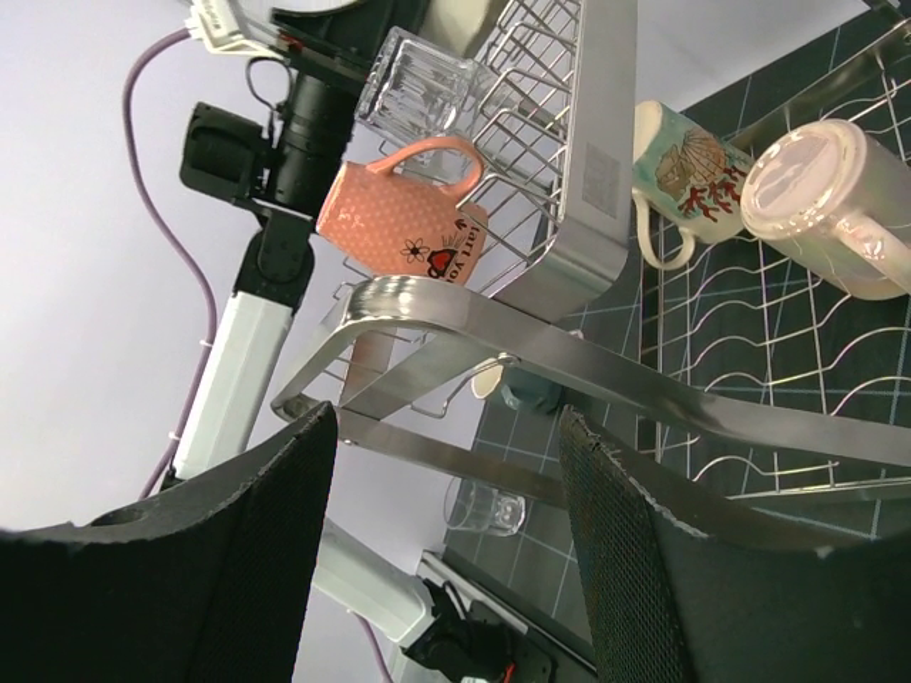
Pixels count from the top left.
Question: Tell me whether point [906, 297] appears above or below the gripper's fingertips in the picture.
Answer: Above.

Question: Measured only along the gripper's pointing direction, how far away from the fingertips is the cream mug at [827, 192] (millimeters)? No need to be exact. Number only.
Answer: 204

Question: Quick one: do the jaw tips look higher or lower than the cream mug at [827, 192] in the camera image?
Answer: Lower.

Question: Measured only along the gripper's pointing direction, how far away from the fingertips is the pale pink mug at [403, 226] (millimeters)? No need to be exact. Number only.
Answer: 169

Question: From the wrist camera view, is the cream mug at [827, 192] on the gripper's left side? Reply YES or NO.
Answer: NO.

